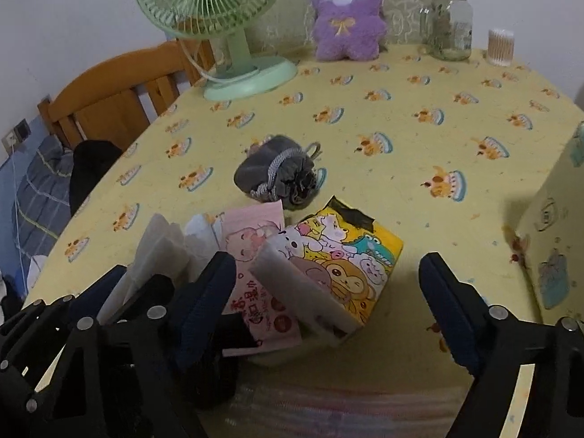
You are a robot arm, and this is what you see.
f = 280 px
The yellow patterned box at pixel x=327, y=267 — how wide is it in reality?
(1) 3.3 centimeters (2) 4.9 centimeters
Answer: (2)
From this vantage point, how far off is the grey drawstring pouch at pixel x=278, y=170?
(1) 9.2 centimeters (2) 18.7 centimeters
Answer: (2)
